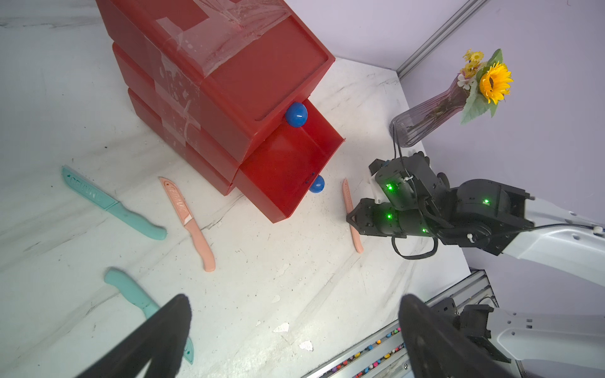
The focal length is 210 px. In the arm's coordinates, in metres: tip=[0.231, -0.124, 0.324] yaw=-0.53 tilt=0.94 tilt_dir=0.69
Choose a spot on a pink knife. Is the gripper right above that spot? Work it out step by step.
Pink knife: at (202, 248)
Spot straight below the gripper: (219, 288)
Gap right in the image ≈ -0.034 m
Gap up in the image ≈ 0.056 m
Image right, in the arm's axes = (cos(yaw), sin(yaw)) = (cos(-0.53), sin(-0.53)) = (0.863, -0.506)
Image up, in the arm's axes = (-sin(yaw), cos(yaw)) = (0.506, 0.863)
Move = gap right × image right + gap up × image up = -0.034 × (0.863, -0.506) + 0.056 × (0.506, 0.863) = (-0.001, 0.066) m
Target = tip + move = (0.231, -0.124) + (-0.001, 0.066) = (0.230, -0.058) m
Distance to move = √((-0.001)² + 0.066²) = 0.066 m
Lined up (within 0.02 m)? 0.066 ≥ 0.02, so no
